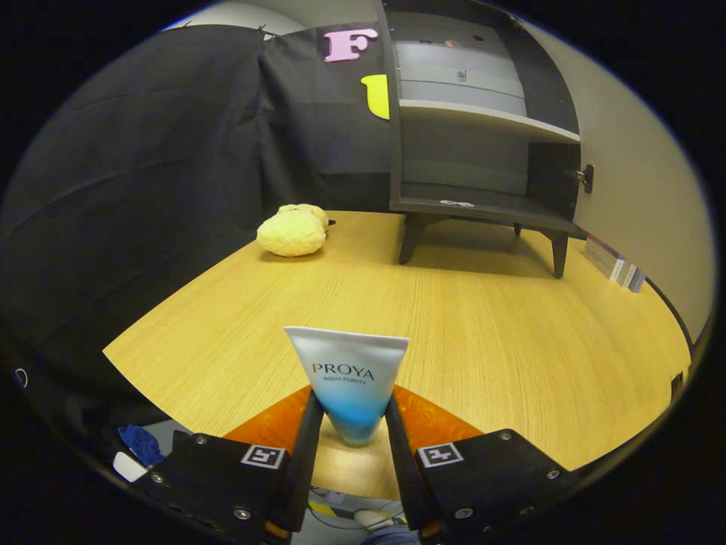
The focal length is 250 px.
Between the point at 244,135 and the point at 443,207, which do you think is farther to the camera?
the point at 244,135

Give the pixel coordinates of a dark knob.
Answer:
[587, 179]

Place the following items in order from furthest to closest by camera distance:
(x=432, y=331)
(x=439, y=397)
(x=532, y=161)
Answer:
(x=532, y=161)
(x=432, y=331)
(x=439, y=397)

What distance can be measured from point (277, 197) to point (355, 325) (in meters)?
0.790

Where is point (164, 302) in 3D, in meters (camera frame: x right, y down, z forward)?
(-0.339, 0.054, 0.321)

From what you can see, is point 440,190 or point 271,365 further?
point 440,190

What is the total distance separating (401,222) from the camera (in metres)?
0.655

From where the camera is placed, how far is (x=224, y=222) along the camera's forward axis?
78.3 cm

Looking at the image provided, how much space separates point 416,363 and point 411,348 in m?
0.023

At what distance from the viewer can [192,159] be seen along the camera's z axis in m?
0.604

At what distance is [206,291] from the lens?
0.353m

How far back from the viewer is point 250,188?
844 mm

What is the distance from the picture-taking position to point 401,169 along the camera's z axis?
36.1 cm

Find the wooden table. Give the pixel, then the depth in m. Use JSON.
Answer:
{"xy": [472, 333], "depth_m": 0.274}

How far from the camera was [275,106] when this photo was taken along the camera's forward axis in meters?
0.727

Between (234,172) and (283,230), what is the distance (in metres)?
0.583

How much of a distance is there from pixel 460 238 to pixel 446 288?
25.0cm

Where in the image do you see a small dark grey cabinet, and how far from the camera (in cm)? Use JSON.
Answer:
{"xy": [479, 136], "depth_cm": 48.2}

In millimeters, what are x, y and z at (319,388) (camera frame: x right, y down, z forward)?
(-20, 63, 104)

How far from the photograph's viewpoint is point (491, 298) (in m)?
0.340
